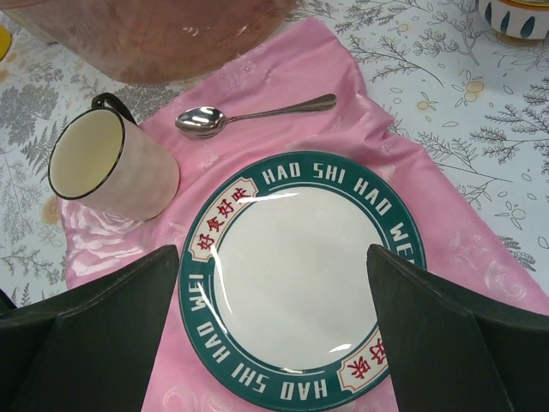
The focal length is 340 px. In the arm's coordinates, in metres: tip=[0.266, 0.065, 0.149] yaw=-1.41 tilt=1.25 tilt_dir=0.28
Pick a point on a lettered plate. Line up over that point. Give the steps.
Lettered plate: at (277, 305)
Spot straight below the gripper: (328, 289)
Offset right in the image ≈ -0.042 m
Offset up in the image ≈ -0.011 m
Image right, in the arm's axes = (cos(yaw), sin(yaw)) = (cos(-1.41), sin(-1.41)) = (0.160, -0.987)
Image up, in the arm's axes = (-sin(yaw), cos(yaw)) = (0.987, 0.160)
Move = offset right · image right + offset up · image up = -0.042 · (0.160, -0.987) + (-0.011) · (0.987, 0.160) = (-0.018, 0.040) m
New position = tip + move = (0.266, 0.065) + (-0.018, 0.040) = (0.248, 0.105) m
Distance to move = √((-0.018)² + 0.040²) = 0.044 m
Lined up before the move (within 0.02 m)? 0.044 ≥ 0.02, so no
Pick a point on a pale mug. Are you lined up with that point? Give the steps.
Pale mug: at (107, 166)
Spot straight below the gripper: (328, 289)
Offset right in the image ≈ -0.178 m
Offset up in the image ≈ 0.104 m
Image right, in the arm's axes = (cos(yaw), sin(yaw)) = (cos(-1.41), sin(-1.41)) = (0.160, -0.987)
Image up, in the arm's axes = (-sin(yaw), cos(yaw)) = (0.987, 0.160)
Move = offset right · image right + offset up · image up = -0.178 · (0.160, -0.987) + 0.104 · (0.987, 0.160) = (0.074, 0.192) m
New position = tip + move = (0.266, 0.065) + (0.074, 0.192) = (0.340, 0.257) m
Distance to move = √(0.074² + 0.192²) = 0.206 m
Lined up (within 0.02 m)? 0.206 ≥ 0.02, so no
